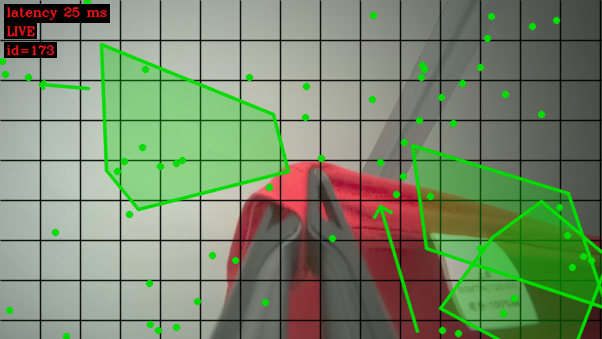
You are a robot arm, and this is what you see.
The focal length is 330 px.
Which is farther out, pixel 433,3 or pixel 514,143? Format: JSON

{"value": "pixel 514,143"}

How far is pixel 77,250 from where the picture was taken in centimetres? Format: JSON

{"value_cm": 43.9}

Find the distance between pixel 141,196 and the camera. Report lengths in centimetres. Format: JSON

{"value_cm": 42.5}

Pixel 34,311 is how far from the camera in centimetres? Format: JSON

{"value_cm": 46.2}

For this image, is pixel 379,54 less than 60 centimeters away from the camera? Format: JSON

{"value": true}

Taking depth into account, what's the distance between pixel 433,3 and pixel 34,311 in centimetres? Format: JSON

{"value_cm": 70.0}

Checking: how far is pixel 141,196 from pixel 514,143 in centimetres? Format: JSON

{"value_cm": 55.7}

